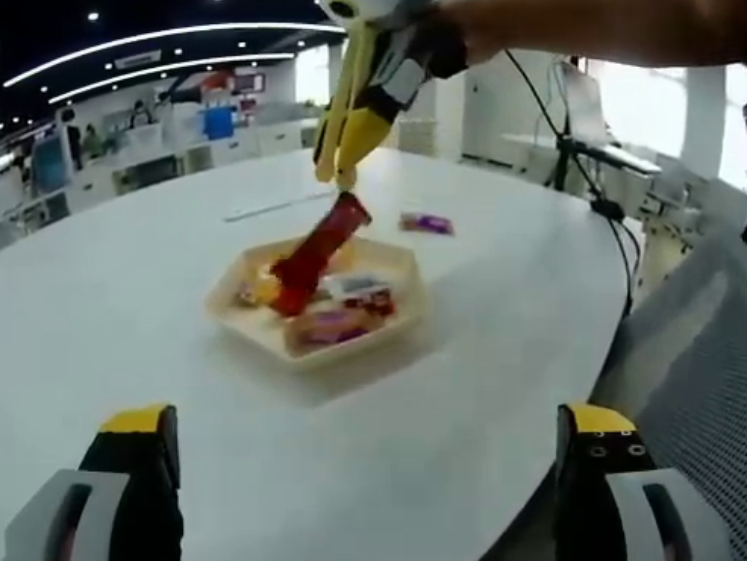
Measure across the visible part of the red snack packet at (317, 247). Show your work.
Actual size ~ 12.1 cm
Edges: (276, 304), (356, 196)
Apparent size = sqrt((356 - 276)**2 + (304 - 196)**2) = 134 px
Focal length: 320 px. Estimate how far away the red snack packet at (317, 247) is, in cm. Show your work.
Depth = focal length * actual size / apparent size = 320 * 12.1 / 134 = 28.9 cm
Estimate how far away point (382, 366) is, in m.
0.248
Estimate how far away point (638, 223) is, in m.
0.577
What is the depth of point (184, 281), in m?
0.361
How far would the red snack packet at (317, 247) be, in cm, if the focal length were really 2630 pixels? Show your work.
Depth = focal length * actual size / apparent size = 2630 * 12.1 / 134 = 237.5 cm
